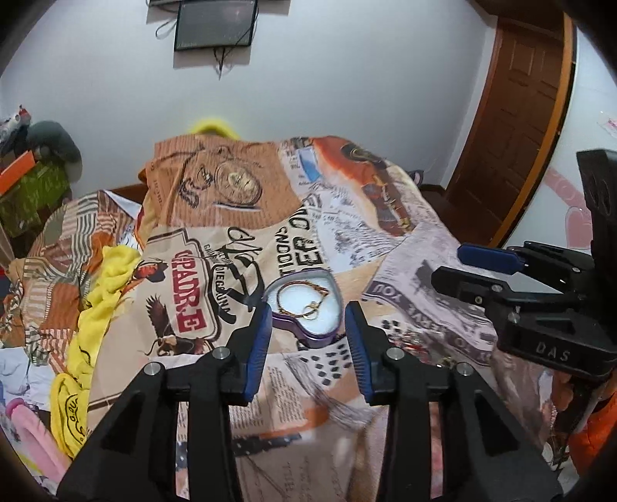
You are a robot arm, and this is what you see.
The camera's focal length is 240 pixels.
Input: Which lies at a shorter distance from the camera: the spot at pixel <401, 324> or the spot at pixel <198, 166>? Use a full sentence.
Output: Between the spot at pixel <401, 324> and the spot at pixel <198, 166>, the lens is nearest to the spot at pixel <401, 324>.
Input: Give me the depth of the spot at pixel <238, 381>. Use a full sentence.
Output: From the viewpoint of this photo, the spot at pixel <238, 381> is 6.9 cm away.
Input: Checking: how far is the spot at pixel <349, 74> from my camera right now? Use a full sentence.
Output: The distance between the lens and the spot at pixel <349, 74> is 113.4 cm.
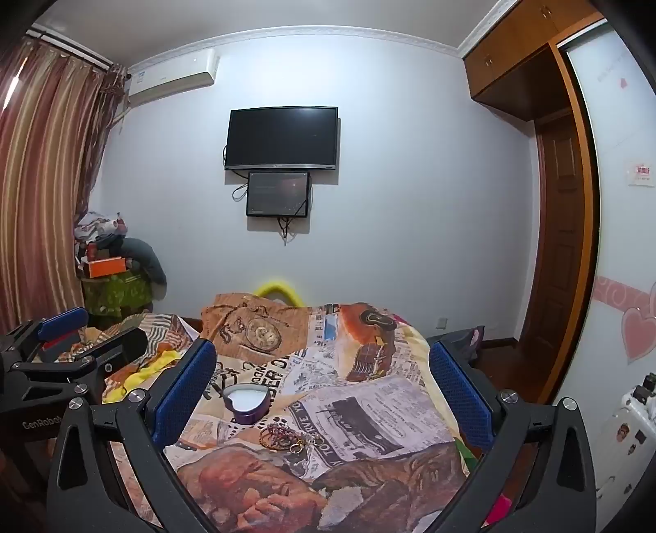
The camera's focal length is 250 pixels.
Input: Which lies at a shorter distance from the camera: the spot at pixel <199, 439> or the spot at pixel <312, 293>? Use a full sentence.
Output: Between the spot at pixel <199, 439> and the spot at pixel <312, 293>, the lens is nearest to the spot at pixel <199, 439>.
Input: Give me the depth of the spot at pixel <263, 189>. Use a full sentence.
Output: From the viewpoint of this photo, the spot at pixel <263, 189> is 149.0 cm away.
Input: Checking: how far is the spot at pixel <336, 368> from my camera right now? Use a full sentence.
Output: The distance between the lens and the spot at pixel <336, 368> is 63.3 cm.
